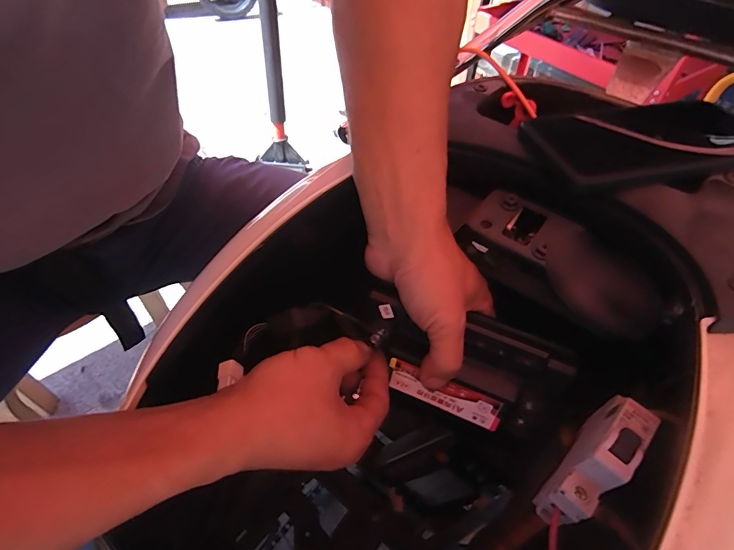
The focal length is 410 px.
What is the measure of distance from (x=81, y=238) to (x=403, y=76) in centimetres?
30.6

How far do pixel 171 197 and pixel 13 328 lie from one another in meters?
0.172

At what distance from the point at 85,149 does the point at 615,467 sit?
39.6 centimetres

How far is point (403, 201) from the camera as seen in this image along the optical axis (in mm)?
250

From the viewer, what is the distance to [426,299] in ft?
0.843

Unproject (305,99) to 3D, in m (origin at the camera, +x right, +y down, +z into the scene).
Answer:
(-0.369, -1.050, 2.440)

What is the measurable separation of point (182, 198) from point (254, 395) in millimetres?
289

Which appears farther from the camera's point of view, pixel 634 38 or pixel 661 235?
pixel 634 38

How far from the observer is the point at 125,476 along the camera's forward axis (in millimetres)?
174

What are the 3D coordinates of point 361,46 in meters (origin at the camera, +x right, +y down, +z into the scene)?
(-0.003, -0.136, 0.242)

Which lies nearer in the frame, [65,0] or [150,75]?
[65,0]

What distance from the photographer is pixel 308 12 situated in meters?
2.340

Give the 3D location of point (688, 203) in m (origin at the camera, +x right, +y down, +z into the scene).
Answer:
(0.199, -0.044, 0.253)

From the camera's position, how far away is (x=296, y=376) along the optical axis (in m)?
0.232

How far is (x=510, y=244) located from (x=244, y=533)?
0.452 meters

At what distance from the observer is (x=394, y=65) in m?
0.233

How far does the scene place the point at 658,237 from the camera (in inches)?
9.44

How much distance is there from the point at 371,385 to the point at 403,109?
7.07 inches

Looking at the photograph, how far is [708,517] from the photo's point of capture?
174mm

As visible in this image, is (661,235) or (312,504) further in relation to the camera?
(312,504)

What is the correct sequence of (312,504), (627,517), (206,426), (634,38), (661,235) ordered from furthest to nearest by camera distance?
(312,504)
(634,38)
(627,517)
(661,235)
(206,426)

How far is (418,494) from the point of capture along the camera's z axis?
0.470 m

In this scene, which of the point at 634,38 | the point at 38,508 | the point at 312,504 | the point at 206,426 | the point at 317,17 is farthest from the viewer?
the point at 317,17
